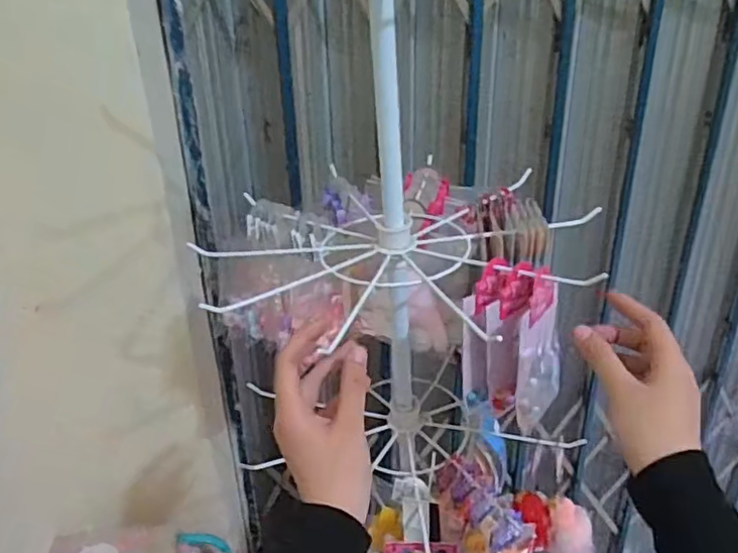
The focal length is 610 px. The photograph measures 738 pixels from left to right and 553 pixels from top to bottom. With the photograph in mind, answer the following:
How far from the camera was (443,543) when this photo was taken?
2.058ft

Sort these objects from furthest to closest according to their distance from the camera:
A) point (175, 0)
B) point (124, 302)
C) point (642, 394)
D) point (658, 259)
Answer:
point (658, 259)
point (124, 302)
point (175, 0)
point (642, 394)

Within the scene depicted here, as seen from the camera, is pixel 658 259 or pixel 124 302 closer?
pixel 124 302

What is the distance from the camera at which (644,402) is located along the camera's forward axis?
39.1cm

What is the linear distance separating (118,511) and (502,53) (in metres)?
1.01

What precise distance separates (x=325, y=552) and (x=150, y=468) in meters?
0.71

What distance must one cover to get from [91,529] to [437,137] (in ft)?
2.88

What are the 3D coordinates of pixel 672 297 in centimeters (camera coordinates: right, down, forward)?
(60.0, 4.1, 119.8)

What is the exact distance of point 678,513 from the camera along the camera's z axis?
0.36 m

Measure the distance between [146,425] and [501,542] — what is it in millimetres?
606

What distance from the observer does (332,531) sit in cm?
40.0

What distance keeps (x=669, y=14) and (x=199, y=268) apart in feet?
2.93

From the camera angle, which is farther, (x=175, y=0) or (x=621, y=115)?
(x=621, y=115)

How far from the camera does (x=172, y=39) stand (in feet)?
2.77

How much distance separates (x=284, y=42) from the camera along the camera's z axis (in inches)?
34.61

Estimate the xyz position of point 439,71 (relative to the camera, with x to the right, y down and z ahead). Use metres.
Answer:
(0.115, -0.337, 0.999)

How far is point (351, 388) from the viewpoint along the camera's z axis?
1.390ft

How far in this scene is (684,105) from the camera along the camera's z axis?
1.07 metres

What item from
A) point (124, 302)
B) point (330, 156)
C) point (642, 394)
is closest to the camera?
point (642, 394)

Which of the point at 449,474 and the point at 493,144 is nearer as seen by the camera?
the point at 449,474

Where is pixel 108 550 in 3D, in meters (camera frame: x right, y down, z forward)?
(-0.397, 0.417, 0.924)

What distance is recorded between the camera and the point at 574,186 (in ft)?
3.70

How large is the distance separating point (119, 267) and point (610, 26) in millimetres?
877
